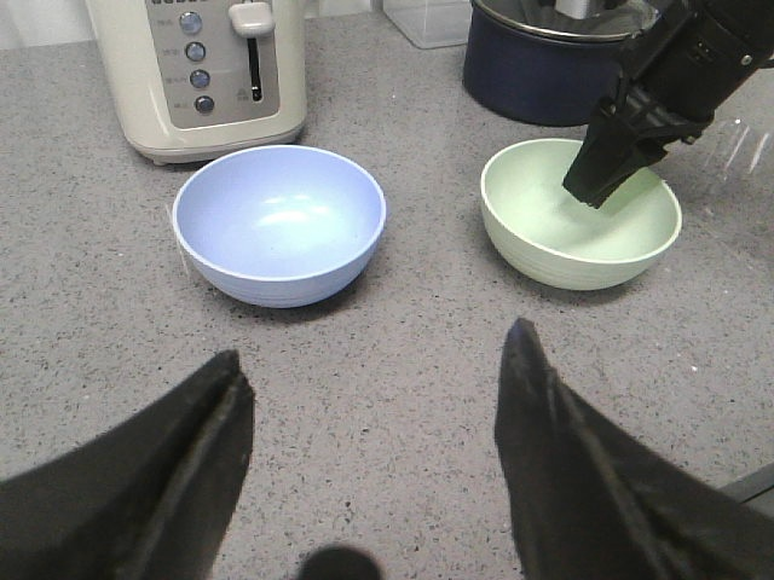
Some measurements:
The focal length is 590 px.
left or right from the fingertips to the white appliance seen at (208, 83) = Left.
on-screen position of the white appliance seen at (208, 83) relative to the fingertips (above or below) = Above.
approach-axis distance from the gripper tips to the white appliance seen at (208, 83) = 36.1 centimetres.
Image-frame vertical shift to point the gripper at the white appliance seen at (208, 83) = Up.
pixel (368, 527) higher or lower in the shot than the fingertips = Lower.
